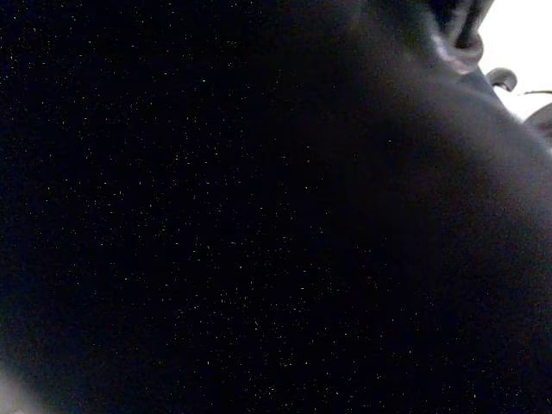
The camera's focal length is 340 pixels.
Quick one: depth of the surface at x=507, y=70? Answer: about 639 mm
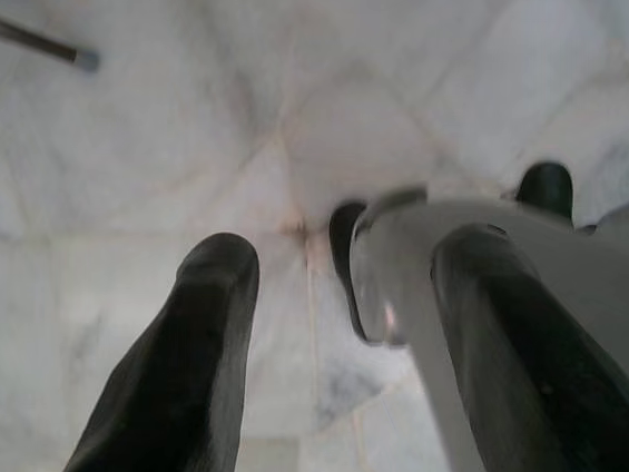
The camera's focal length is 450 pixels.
Quick one: depth of the surface at x=375, y=164? Answer: about 589 mm
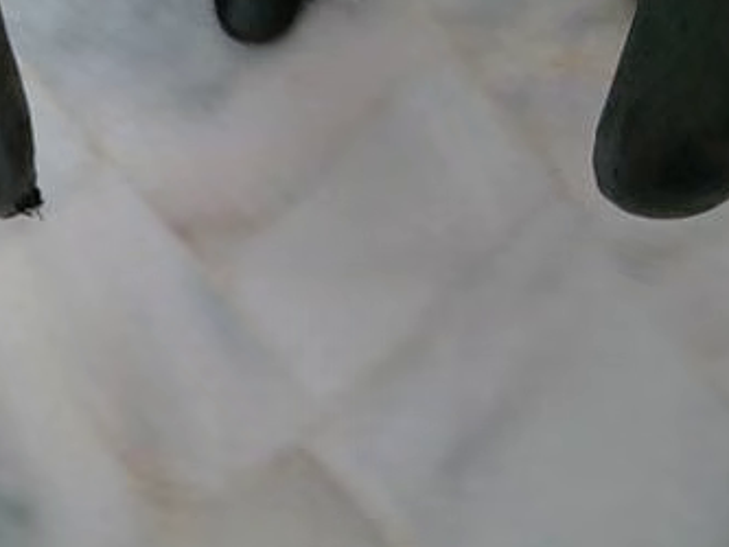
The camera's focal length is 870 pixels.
Quick one: depth of the surface at x=714, y=165? Answer: about 90 mm
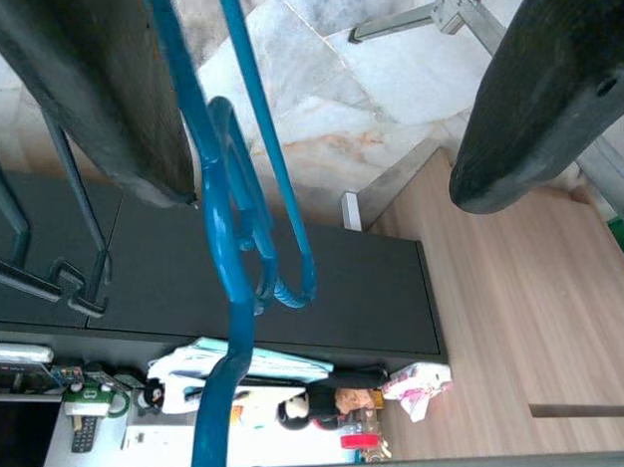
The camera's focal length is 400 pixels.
Quick one: depth of the surface at x=329, y=363? Answer: about 883 mm
